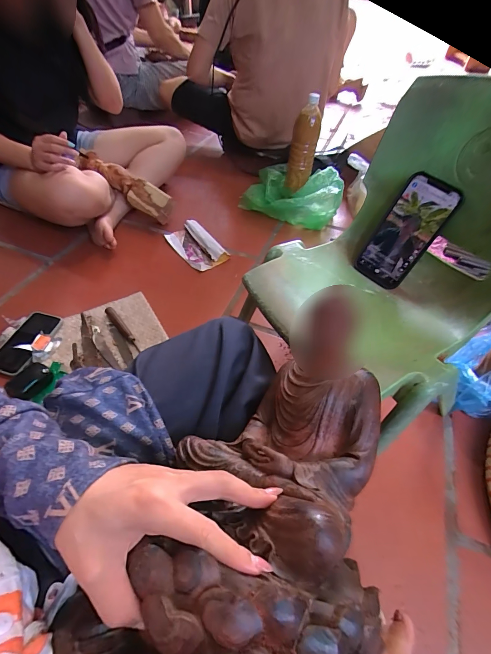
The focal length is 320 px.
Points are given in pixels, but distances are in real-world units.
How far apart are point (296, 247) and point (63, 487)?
44.6 centimetres

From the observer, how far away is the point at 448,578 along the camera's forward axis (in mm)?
468

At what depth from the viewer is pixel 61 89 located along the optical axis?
90.8cm

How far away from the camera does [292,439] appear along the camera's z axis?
319 mm

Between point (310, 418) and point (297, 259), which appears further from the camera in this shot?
point (297, 259)

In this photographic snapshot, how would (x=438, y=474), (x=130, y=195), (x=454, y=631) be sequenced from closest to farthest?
(x=454, y=631), (x=438, y=474), (x=130, y=195)

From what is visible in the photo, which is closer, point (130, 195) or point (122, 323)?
point (122, 323)

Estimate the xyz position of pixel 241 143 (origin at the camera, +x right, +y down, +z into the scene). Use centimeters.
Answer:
(-1.4, -68.9, 121.1)

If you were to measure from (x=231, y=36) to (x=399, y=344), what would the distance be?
1.061 metres

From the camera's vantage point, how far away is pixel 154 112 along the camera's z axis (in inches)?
53.69

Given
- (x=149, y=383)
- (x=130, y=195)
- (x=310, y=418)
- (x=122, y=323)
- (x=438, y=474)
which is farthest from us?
(x=130, y=195)

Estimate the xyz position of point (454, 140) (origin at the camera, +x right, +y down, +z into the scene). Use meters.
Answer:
(0.276, -0.246, 0.427)

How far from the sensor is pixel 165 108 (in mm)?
1299

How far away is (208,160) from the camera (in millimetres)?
1265

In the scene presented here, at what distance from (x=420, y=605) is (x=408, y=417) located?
0.938ft

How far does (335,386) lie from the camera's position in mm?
311

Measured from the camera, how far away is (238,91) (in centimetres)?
102.5

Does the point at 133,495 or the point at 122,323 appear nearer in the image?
the point at 133,495

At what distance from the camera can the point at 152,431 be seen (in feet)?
1.134

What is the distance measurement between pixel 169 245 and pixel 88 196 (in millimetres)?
234

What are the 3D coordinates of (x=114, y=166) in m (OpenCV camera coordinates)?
(-0.372, -0.454, 0.914)

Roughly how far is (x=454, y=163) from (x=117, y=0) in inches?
48.35

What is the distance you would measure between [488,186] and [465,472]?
1.525ft
